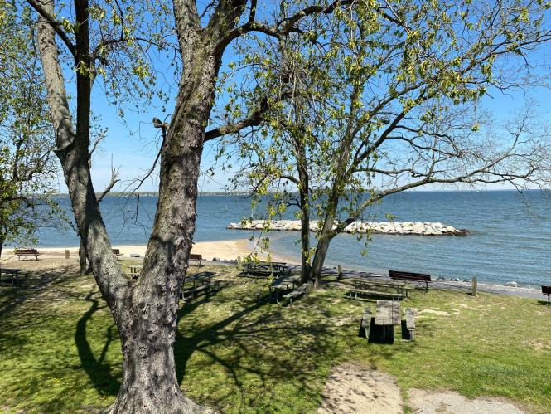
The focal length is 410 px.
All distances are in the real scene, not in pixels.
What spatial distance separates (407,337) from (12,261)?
25256mm

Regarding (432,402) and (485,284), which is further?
(485,284)

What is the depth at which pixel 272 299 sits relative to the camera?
14.7 m

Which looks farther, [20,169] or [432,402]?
[20,169]

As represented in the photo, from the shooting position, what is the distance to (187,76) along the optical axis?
632 centimetres

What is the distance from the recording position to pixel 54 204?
587 inches

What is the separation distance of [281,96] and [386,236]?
45.7 m

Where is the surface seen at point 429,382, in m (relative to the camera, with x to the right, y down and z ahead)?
(2.99, 3.41, 7.97)

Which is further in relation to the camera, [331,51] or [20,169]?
[20,169]

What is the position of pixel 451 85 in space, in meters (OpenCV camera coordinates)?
(2.55, -1.77, 5.97)

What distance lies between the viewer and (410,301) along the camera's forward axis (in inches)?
574

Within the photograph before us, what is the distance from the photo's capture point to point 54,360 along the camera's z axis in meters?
9.20

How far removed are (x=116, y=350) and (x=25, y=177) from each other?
7.05 meters

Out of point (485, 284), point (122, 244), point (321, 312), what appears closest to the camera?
point (321, 312)

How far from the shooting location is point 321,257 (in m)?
15.9

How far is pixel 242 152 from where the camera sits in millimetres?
7133

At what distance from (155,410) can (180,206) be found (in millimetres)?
2997

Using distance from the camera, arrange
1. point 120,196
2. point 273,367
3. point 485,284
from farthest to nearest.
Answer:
1. point 485,284
2. point 273,367
3. point 120,196

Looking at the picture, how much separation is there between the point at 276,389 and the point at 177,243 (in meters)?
3.57

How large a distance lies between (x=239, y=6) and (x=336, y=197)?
4.46 metres

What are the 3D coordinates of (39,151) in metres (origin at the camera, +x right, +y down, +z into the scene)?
(-8.27, -1.94, 14.38)

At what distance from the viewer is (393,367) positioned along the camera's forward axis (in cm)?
872

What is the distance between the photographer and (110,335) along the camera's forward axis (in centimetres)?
1092
